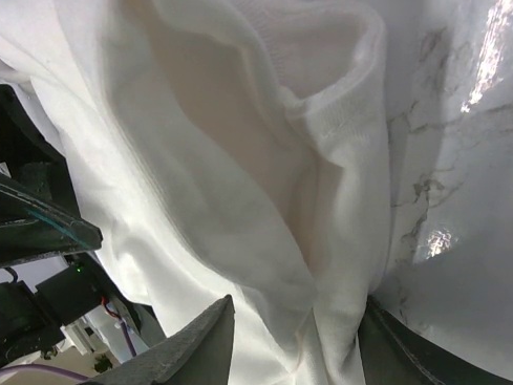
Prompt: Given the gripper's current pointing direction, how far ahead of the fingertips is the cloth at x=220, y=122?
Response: about 2.0cm

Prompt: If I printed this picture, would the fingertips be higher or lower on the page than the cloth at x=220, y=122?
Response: lower

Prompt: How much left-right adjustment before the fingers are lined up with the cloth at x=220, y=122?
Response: left: 2.0cm

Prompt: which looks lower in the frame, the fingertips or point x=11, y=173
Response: the fingertips

